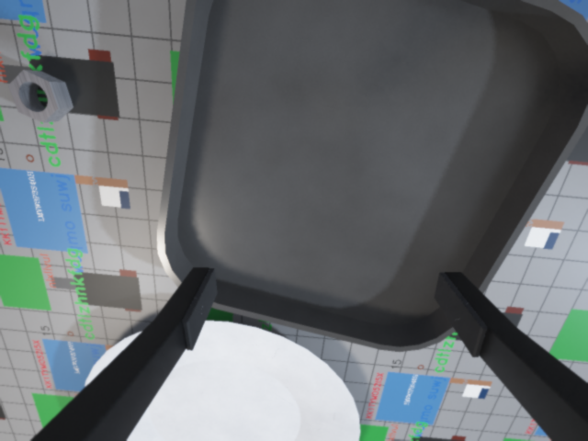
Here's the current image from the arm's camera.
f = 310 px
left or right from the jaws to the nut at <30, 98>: left
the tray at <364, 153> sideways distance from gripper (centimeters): 3 to the right
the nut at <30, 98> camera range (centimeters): 19
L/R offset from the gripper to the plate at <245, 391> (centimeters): 6 to the left
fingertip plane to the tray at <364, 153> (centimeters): 10
